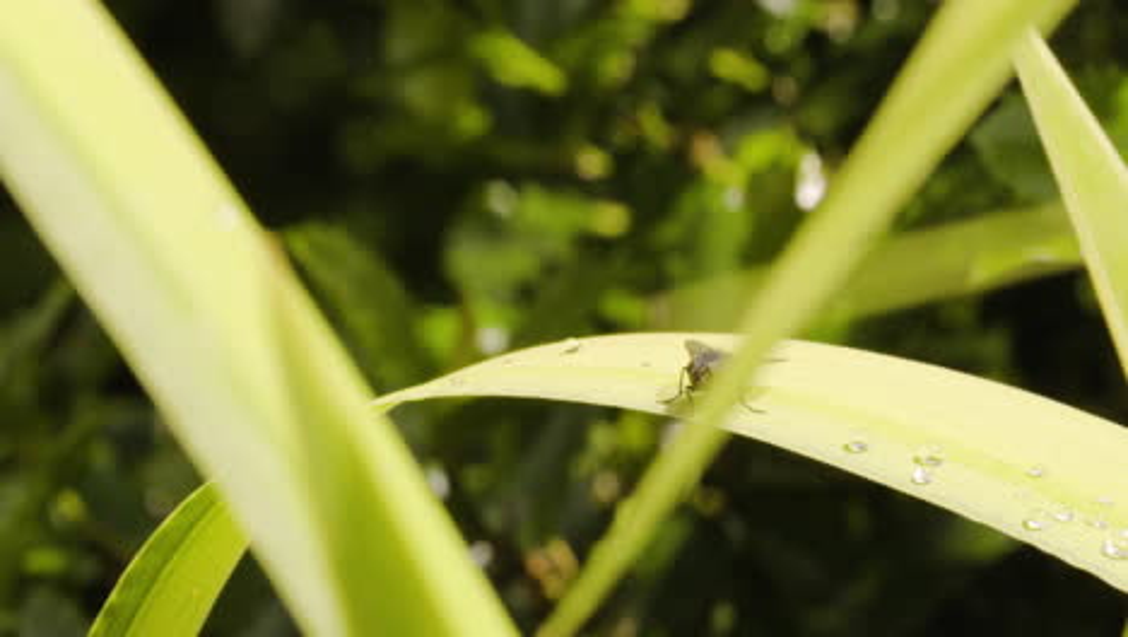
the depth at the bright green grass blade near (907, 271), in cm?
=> Approximately 32.3 cm.
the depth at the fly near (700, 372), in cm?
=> Approximately 24.1 cm.
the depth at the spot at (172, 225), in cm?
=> Approximately 17.5 cm.
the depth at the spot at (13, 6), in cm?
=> Approximately 18.1 cm.
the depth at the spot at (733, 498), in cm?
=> Approximately 41.5 cm.
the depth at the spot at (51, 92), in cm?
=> Approximately 17.6 cm.
